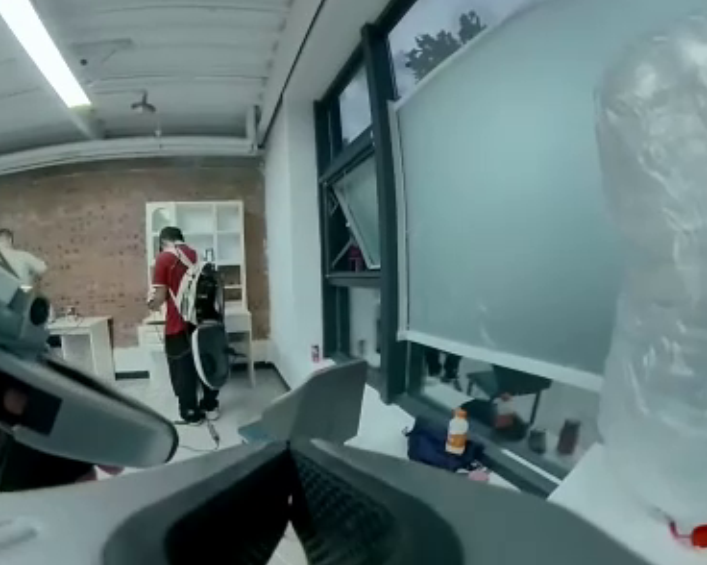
z offset the surface at <248, 306> from the surface at <352, 350> = 2.0 ft.
distance from camera to the surface at <89, 210> = 7.3 ft.
the surface at <85, 179> observed depth = 7.2 ft.
